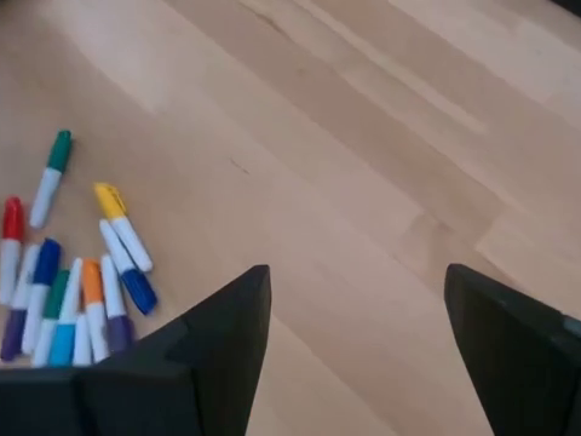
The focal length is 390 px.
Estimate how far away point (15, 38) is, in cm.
38.9
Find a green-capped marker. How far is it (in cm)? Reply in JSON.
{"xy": [52, 309], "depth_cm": 29.7}
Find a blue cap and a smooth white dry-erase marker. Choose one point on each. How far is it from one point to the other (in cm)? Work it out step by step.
Blue cap: at (49, 256), depth ≈ 31.0 cm
Smooth white dry-erase marker: at (62, 145), depth ≈ 33.8 cm
Difference in the image plane ≈ 9.3 cm
Depth difference = 33.8 − 31.0 = 2.8 cm
Straight-line distance = √(difference in the image plane² + depth difference²) = √(9.3² + 2.8²) = 9.7 cm
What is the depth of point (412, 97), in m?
0.347
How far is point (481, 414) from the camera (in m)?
0.270
